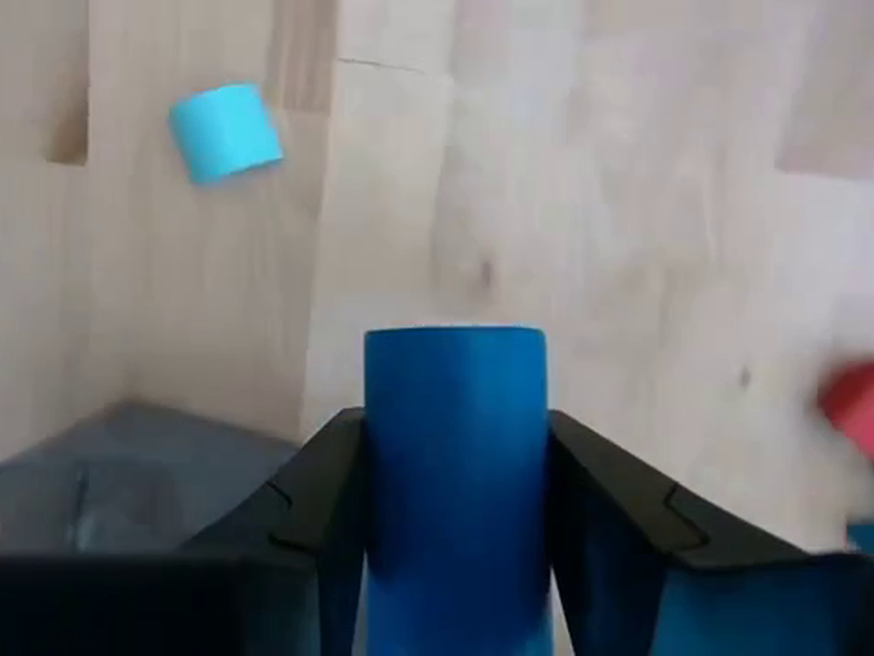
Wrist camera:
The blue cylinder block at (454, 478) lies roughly 1.0 inches from the fingertips.
